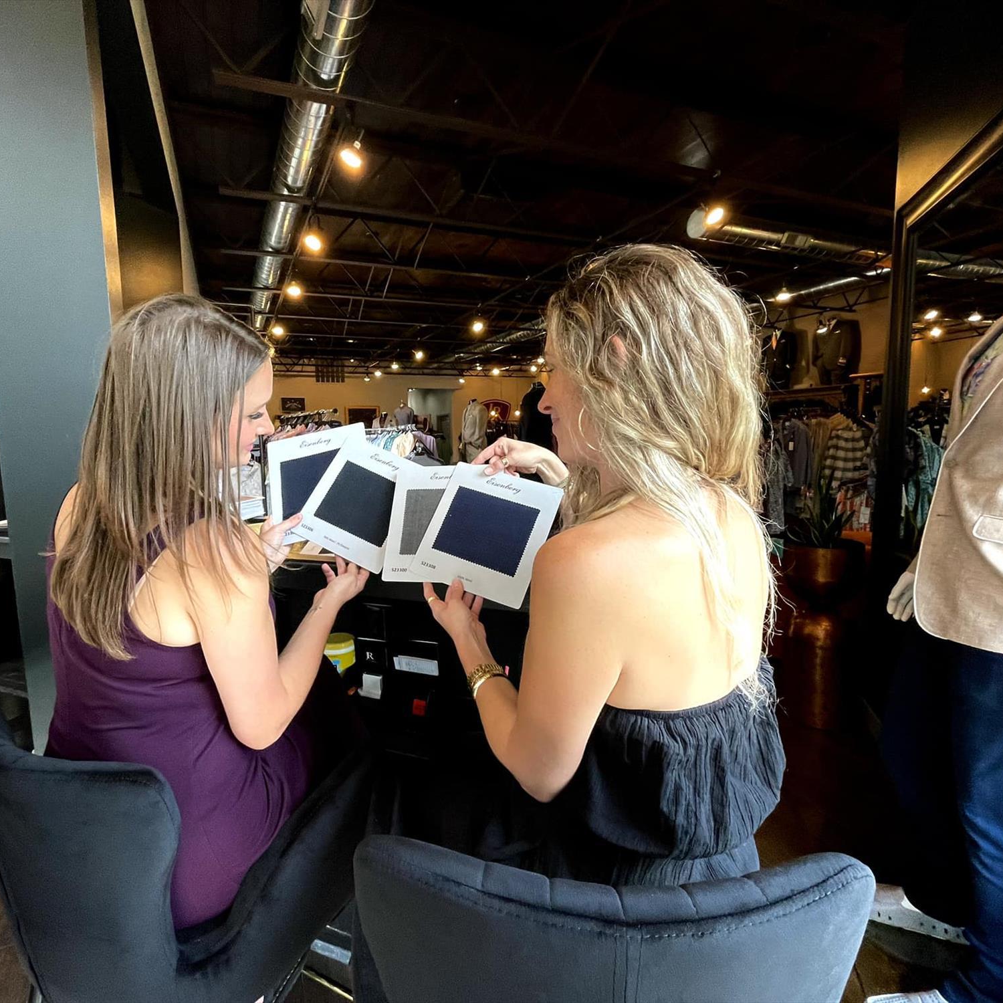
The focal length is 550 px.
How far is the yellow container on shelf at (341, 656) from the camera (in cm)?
154.5
